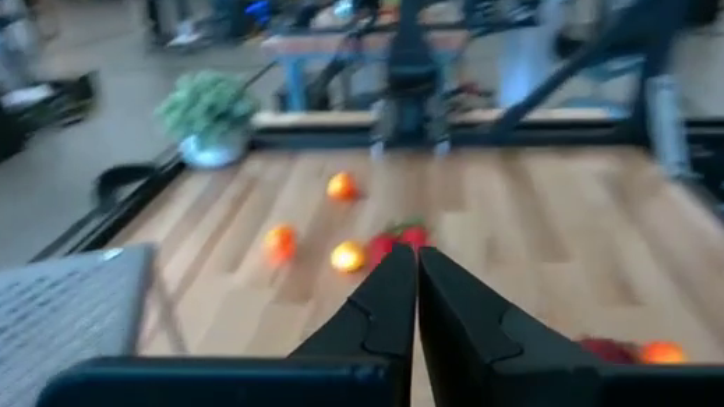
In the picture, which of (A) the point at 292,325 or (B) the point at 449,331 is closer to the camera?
(B) the point at 449,331

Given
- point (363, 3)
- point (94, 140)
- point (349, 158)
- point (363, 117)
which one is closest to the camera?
point (349, 158)

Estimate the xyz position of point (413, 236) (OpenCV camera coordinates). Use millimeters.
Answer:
(56, 35, 490)

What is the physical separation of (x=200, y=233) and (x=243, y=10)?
5.536 meters

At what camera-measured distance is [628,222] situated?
1.720 ft

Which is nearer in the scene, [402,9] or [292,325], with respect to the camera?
[292,325]

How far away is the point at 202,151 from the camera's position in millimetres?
691

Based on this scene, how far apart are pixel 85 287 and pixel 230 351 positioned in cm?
15.9

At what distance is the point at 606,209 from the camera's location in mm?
552

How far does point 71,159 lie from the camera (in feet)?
10.229

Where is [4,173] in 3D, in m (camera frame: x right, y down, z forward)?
(-2.337, -0.197, 2.973)

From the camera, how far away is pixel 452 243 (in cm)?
51.4

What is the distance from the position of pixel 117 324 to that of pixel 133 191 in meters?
0.449

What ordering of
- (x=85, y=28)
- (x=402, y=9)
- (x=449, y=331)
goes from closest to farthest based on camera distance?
1. (x=449, y=331)
2. (x=402, y=9)
3. (x=85, y=28)

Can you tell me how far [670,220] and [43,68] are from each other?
5.126 meters

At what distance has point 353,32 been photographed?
1.678 meters

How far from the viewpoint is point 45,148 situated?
131.09 inches

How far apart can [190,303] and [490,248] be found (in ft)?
1.057

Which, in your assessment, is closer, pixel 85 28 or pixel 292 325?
pixel 292 325

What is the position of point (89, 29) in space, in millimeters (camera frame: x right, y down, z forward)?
(-3154, -2015, 5218)

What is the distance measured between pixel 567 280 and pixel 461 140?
34.7 centimetres

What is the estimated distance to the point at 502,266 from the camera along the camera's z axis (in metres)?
0.473

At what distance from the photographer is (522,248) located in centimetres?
49.7
